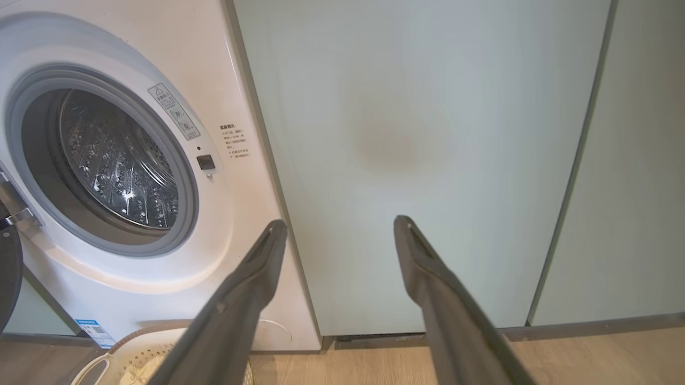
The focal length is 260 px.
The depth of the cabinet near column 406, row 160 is 35.5 centimeters.
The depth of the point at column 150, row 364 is 51.7 centimeters.
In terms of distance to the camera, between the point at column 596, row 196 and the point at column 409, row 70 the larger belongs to the point at column 596, row 196.
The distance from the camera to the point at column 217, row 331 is 6.2 centimeters.
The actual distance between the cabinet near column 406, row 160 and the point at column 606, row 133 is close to 26.5 centimeters.
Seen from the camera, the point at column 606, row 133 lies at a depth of 32.6 centimeters.
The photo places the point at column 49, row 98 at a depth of 37.6 centimeters.
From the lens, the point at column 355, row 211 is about 39.5 centimeters away.
